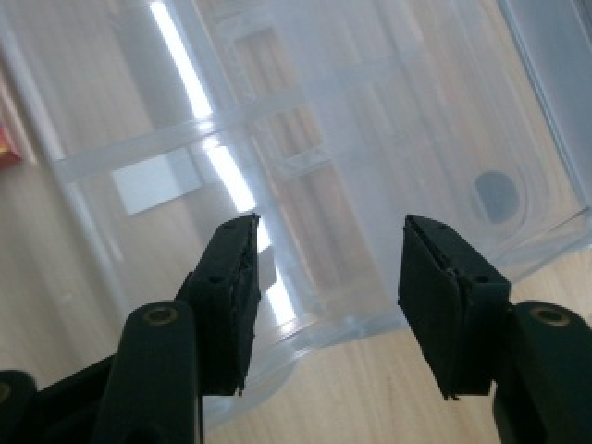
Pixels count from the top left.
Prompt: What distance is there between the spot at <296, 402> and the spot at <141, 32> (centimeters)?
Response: Approximately 28.3 cm.

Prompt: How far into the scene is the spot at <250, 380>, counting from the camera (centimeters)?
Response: It's roughly 27.8 cm from the lens.

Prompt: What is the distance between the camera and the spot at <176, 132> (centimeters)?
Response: It's 28.0 cm away.

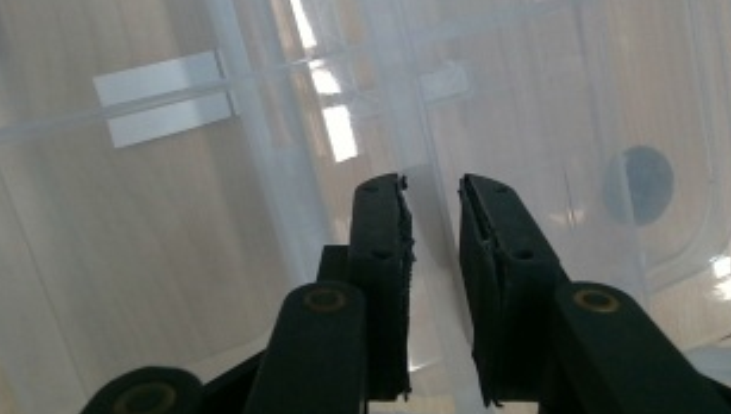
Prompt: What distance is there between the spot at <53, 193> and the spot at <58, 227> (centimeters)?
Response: Approximately 1.6 cm.

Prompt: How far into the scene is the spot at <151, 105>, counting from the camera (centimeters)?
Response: It's roughly 25.5 cm from the lens.

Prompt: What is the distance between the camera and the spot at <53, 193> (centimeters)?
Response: It's 24.8 cm away.

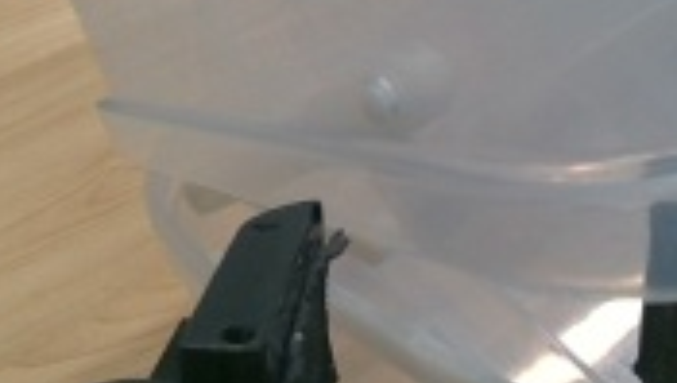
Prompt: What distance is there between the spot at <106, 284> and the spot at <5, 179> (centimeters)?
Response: Approximately 7.0 cm.

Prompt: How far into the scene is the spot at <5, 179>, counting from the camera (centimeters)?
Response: It's roughly 34.7 cm from the lens.

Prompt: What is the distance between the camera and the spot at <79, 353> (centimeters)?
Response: It's 29.4 cm away.

